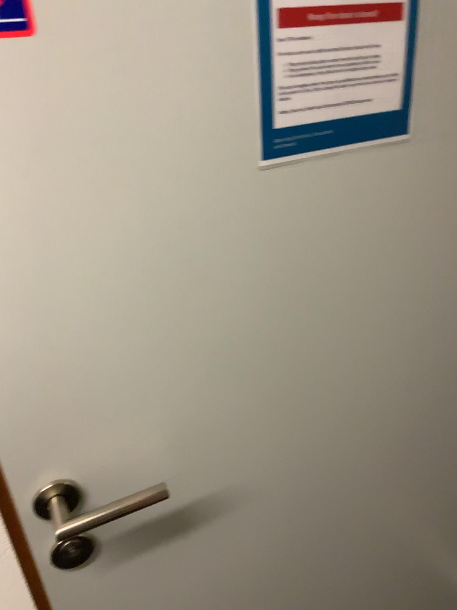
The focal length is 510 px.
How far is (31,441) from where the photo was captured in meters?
0.54

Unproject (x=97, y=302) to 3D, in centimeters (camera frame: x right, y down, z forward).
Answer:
(-13, 0, 51)

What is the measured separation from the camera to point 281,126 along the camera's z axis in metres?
0.54

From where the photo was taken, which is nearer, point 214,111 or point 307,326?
point 214,111

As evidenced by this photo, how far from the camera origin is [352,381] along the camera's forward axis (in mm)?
738

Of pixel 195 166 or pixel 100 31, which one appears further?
pixel 195 166

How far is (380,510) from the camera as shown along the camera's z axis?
91 cm

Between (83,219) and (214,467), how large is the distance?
0.38 m

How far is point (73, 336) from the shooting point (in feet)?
1.70

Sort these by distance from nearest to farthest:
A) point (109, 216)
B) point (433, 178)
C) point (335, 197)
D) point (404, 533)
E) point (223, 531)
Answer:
point (109, 216)
point (335, 197)
point (433, 178)
point (223, 531)
point (404, 533)

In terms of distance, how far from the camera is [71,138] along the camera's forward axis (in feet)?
1.46

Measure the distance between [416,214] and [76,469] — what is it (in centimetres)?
53

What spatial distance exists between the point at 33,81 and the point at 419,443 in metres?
0.80

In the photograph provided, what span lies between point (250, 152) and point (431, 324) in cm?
42

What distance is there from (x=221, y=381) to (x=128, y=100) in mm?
340

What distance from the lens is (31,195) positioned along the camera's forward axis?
447mm

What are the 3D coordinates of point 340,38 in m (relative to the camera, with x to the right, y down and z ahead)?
(0.12, -0.27, 0.52)

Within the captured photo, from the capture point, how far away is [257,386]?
657 mm

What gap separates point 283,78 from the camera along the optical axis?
0.52m

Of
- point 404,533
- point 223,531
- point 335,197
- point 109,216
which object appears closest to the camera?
point 109,216

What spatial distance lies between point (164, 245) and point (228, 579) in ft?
1.84

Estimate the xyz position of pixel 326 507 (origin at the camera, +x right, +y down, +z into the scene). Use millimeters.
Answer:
(161, 342, 827)

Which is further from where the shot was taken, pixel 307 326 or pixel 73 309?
pixel 307 326
